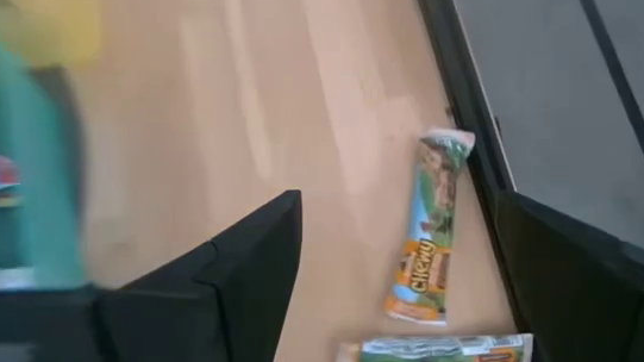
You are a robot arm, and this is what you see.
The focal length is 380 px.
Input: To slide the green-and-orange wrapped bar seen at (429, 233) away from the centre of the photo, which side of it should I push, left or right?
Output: left
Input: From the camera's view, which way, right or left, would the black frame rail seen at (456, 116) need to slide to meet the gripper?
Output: left
